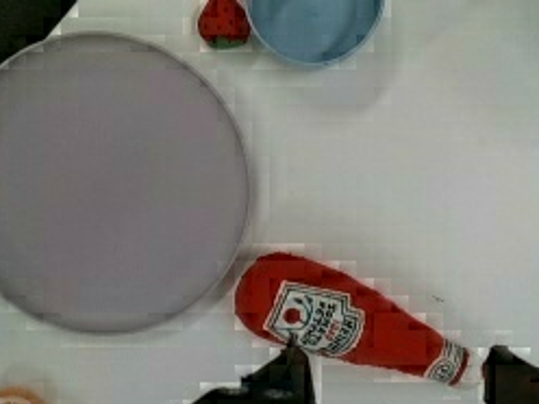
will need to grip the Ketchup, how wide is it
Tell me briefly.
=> I'd put it at 6.4 centimeters.
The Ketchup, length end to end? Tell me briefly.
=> I'd put the Ketchup at 20.0 centimeters.
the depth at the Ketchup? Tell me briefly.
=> 53.1 centimeters or so.
